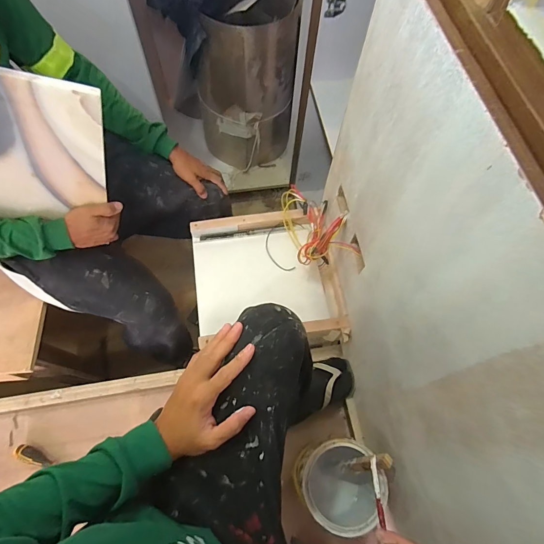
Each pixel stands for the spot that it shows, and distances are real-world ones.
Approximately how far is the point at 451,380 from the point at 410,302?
0.411 ft

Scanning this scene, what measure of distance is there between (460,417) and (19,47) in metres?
0.997

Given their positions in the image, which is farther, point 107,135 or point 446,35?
point 107,135

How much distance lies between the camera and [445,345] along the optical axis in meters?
0.443

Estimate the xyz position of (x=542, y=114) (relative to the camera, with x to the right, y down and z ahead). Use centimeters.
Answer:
(24.8, -14.3, 32.8)

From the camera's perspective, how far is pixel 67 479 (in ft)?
1.194

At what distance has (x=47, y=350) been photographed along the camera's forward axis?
115.6 centimetres

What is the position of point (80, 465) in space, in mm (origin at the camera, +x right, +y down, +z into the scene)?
(-224, 227, 383)

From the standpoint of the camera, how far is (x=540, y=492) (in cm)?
32.0

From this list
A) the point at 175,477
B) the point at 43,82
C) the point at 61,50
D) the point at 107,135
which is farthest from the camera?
the point at 107,135

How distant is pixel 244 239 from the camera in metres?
0.947

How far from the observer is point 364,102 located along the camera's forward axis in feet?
1.928

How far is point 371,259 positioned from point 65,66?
0.776 m

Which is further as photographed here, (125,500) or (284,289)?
(284,289)

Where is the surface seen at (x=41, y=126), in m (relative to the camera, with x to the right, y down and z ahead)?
(-0.385, -0.242, 0.570)

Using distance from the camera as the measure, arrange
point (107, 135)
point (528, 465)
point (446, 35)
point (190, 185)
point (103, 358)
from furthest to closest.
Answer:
1. point (103, 358)
2. point (190, 185)
3. point (107, 135)
4. point (446, 35)
5. point (528, 465)

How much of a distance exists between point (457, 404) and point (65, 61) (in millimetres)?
981

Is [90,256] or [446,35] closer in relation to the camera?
[446,35]

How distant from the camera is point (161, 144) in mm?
899

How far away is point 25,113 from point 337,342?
83.3cm

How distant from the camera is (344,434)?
34.47 inches

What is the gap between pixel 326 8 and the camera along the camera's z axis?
88.4cm

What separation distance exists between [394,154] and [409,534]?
65.2cm
